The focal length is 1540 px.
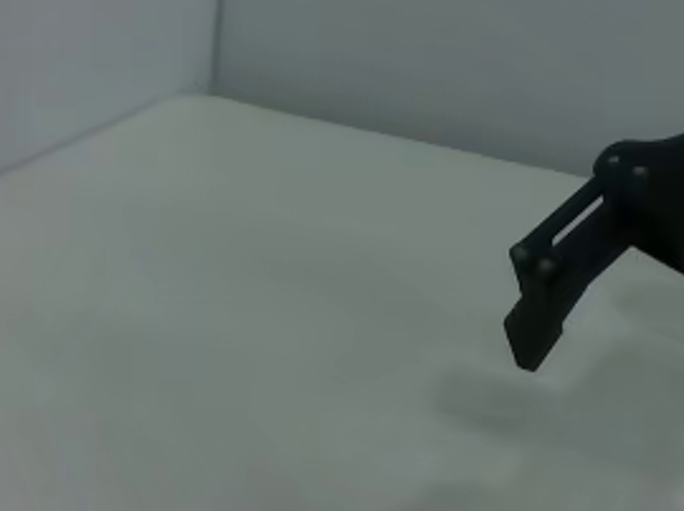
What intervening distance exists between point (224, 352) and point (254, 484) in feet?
0.334

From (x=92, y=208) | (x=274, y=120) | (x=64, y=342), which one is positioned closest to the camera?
(x=64, y=342)

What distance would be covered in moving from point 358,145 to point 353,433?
1.143ft

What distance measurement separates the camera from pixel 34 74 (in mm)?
726

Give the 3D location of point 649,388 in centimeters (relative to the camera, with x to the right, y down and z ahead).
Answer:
(12.1, 5.3, 60.9)

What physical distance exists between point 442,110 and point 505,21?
6.1 cm

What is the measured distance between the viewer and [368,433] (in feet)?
1.776

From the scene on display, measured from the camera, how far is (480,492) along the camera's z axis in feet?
1.681

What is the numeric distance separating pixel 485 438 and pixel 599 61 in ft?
1.113

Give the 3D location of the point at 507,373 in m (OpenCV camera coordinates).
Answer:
(0.065, 0.046, 0.607)

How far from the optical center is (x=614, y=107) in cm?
83.8

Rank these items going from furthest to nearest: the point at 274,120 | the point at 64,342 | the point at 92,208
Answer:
the point at 274,120 > the point at 92,208 > the point at 64,342

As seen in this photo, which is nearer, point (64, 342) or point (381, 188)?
point (64, 342)

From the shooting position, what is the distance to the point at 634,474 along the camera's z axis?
1.771 feet

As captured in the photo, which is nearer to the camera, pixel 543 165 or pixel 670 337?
pixel 670 337

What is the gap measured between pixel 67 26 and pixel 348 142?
189 millimetres

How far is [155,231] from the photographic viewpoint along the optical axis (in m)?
0.697

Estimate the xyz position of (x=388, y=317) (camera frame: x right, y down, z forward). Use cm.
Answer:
(2.0, 2.6, 64.3)

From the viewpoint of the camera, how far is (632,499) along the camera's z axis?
0.521 m

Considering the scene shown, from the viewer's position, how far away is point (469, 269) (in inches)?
27.83

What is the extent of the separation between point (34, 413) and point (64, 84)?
270 mm

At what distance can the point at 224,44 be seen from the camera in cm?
89.6

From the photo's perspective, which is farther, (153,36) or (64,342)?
(153,36)
